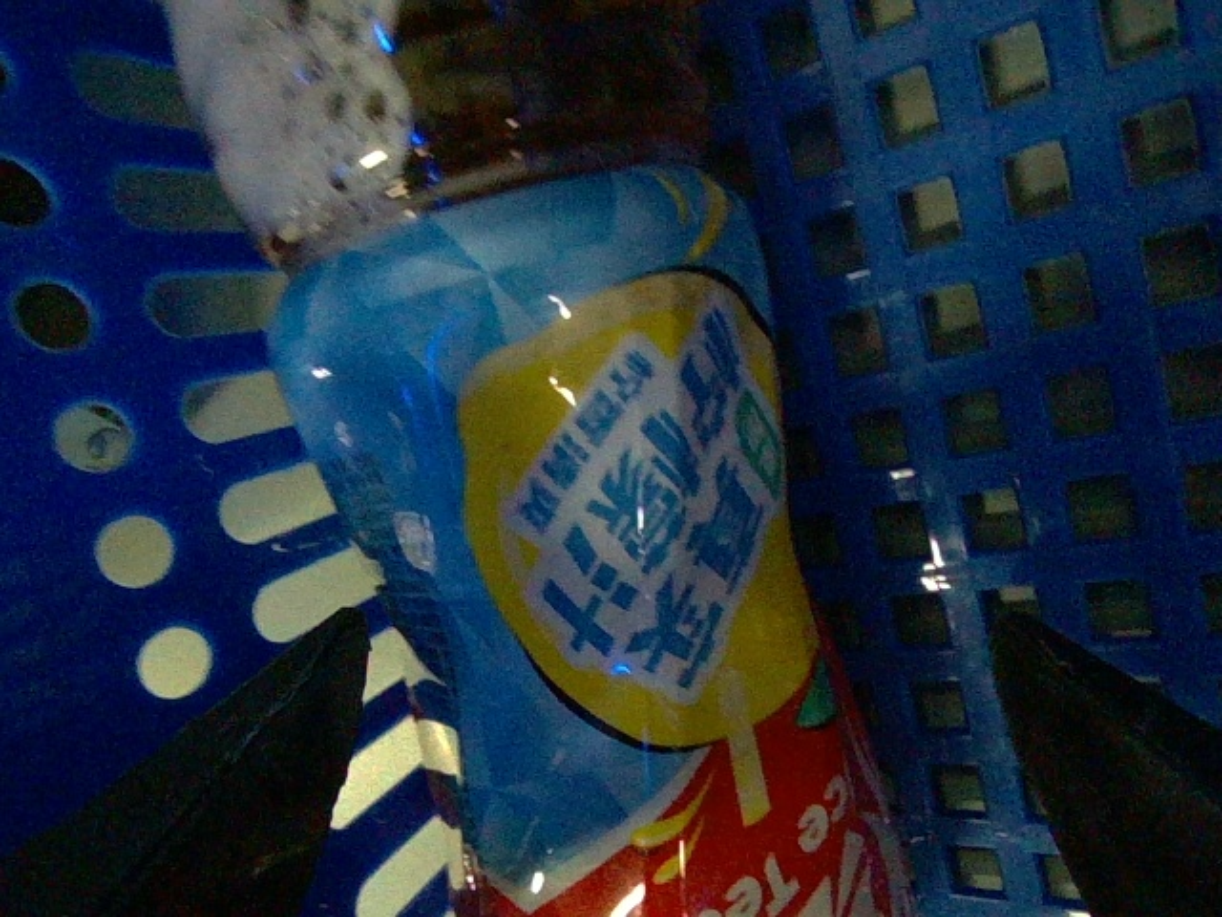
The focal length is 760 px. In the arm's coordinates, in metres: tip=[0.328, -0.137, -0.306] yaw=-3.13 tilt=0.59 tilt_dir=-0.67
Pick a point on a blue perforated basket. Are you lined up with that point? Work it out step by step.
Blue perforated basket: at (993, 287)
Going straight down, the gripper lands at: (671, 638)
Gap right in the picture ≈ 0.035 m
Gap up in the picture ≈ 0.048 m
Picture right, in the arm's axes = (cos(yaw), sin(yaw)) = (cos(-3.13), sin(-3.13)) = (-1.000, -0.012)
Picture up, in the arm's axes = (-sin(yaw), cos(yaw)) = (0.012, -1.000)
Move = gap right · picture right + gap up · picture up = 0.035 · (-1.000, -0.012) + 0.048 · (0.012, -1.000) = (-0.034, -0.048) m
New position = tip + move = (0.328, -0.137) + (-0.034, -0.048) = (0.294, -0.185) m
Length of the move = √((-0.034)² + (-0.048)²) = 0.059 m
Lined up (within 0.02 m)? 0.059 ≥ 0.02, so no
